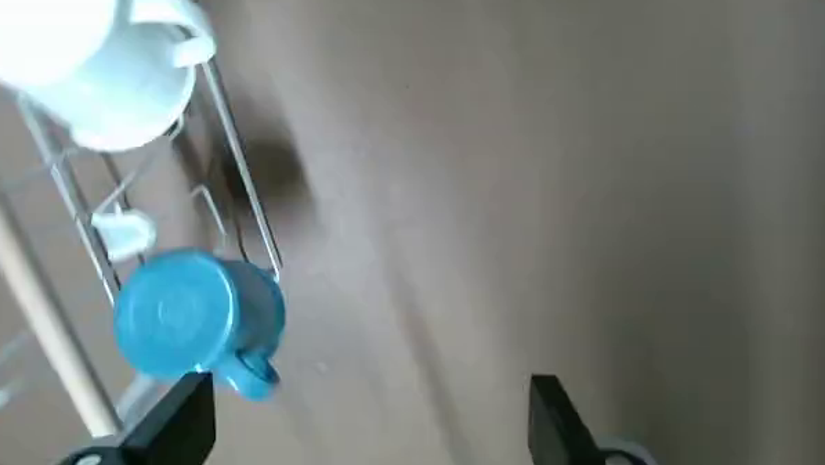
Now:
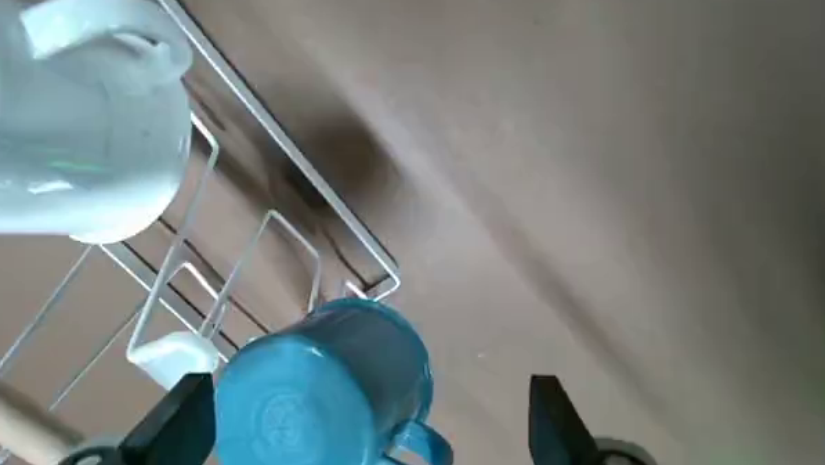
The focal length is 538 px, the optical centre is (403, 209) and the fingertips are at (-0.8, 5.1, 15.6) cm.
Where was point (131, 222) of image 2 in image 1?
[125, 138]
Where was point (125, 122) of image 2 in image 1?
[153, 76]
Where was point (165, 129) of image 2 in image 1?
[173, 91]
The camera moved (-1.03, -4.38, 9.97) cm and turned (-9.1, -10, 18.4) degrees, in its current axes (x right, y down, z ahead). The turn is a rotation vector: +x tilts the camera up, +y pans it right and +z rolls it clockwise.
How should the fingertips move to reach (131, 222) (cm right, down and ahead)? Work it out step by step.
In image 1: (125, 138)
Lens distortion: small
With the camera's turn undone = (125, 138) rotated by (9.1, 10, -18.4) degrees = (209, 132)
Parallax in y = 132 - 222 = -90 px
Pixels from centre = 132 - 209 = -77 px
Depth = (focal length * move down - pixels from centre * move ahead) / parallax = (538 * (-4.38) - (-77) * 9.97) / (-90) = (-2356.44 - (-767.69)) / (-90) = -1588.75 / (-90) = 17.7 cm
Right of the camera = (x - centre x) * depth / focal length = (131 - 403) * 17.7 / 538 = -8.9 cm
Down from the camera = (y - centre y) * depth / focal length = (222 - 209) * 17.7 / 538 = 0.4 cm
Offset = (right, down, depth) - fingertips = (-8.9, 0.4, 17.7) - (-0.8, 5.1, 15.6) = (-8.1, -4.7, 2.1) cm
If I closed now, would that point be between the fingertips? no
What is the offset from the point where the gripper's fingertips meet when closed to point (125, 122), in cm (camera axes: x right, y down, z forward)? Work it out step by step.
In image 1: (153, 76)
Lens distortion: small
With the camera's turn undone = (153, 76) rotated by (9.1, 10, -18.4) degrees = (210, 66)
Parallax in x = 210 - 125 = 85 px
Pixels from centre = 210 - 403 = -193 px
Depth = (focal length * move right - pixels from centre * move ahead) / parallax = (538 * (-1.03) - (-193) * 9.97) / 85 = (-554.14 - (-1924.21)) / 85 = 1370.07 / 85 = 16.1 cm
Right of the camera = (x - centre x) * depth / focal length = (125 - 403) * 16.1 / 538 = -8.3 cm
Down from the camera = (y - centre y) * depth / focal length = (122 - 209) * 16.1 / 538 = -2.6 cm
Offset = (right, down, depth) - fingertips = (-8.3, -2.6, 16.1) - (-0.8, 5.1, 15.6) = (-7.5, -7.7, 0.5) cm
If I closed now, would that point be between the fingertips? no
